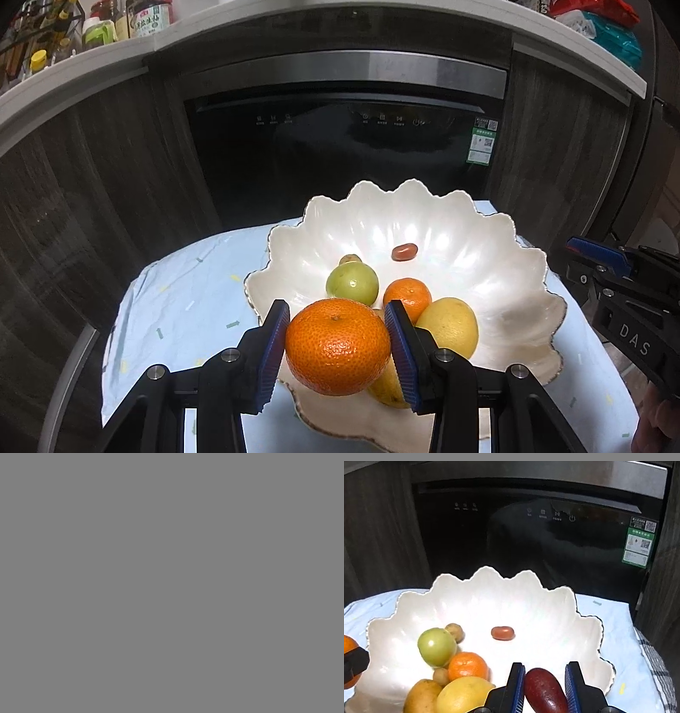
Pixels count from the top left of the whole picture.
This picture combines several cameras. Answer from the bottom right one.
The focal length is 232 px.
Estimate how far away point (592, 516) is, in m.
0.356
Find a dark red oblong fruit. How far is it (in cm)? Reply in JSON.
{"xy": [546, 695], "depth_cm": 10.9}
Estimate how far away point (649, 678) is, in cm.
24.5
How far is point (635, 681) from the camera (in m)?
0.246
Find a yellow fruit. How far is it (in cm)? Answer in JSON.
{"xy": [462, 698], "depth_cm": 17.4}
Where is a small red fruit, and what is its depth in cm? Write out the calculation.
Position in the image: (502, 632)
Edge pixels: (491, 633), (515, 633)
Span in the image = 515 - 491 = 24 px
True span ≈ 3.2 cm
Depth = focal length × true span / span in the image = 232 × 3.2 / 24 = 30.9 cm
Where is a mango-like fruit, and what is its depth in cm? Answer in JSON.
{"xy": [421, 702], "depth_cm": 18.8}
